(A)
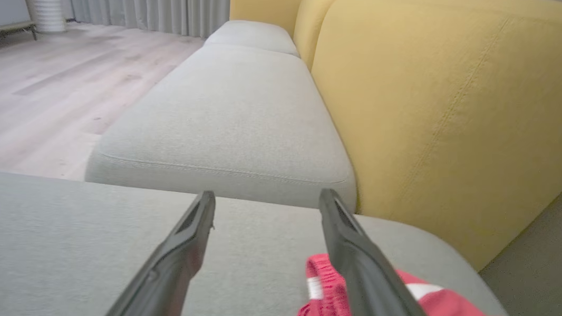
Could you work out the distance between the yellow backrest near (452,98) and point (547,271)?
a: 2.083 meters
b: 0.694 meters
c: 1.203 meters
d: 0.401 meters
d
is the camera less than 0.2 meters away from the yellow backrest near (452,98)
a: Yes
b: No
b
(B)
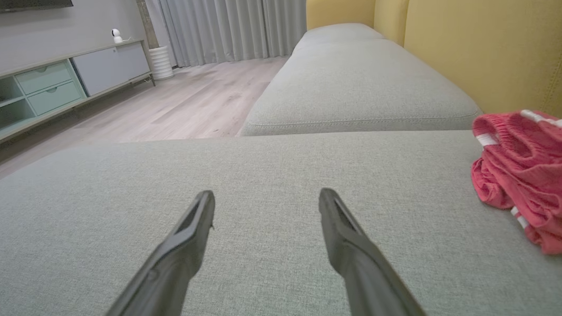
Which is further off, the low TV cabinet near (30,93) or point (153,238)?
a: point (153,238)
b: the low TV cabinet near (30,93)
b
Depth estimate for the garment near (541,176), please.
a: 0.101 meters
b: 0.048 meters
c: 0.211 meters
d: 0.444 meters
c
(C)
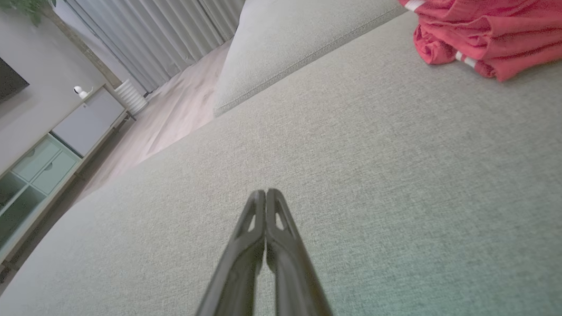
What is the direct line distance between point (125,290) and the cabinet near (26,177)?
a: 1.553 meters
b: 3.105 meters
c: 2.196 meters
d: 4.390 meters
c
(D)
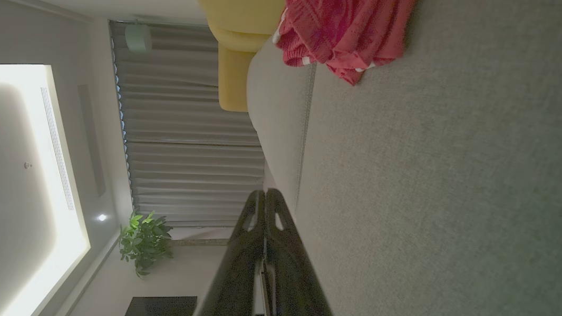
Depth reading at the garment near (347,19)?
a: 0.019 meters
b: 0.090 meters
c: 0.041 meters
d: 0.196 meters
d
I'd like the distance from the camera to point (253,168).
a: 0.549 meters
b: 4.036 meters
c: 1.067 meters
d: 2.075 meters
b
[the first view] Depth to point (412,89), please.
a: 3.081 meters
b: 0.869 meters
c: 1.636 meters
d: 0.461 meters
d
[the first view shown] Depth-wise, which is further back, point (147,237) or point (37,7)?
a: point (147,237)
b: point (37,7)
b
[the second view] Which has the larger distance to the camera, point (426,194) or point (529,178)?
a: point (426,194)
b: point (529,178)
a
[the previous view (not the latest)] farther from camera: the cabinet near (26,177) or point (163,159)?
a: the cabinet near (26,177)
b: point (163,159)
a
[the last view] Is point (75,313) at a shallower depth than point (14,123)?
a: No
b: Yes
a
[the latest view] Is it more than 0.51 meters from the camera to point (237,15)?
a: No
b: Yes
b
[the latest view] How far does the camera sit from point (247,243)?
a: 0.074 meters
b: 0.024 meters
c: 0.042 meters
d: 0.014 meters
a
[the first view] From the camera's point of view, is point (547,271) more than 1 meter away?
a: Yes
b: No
b
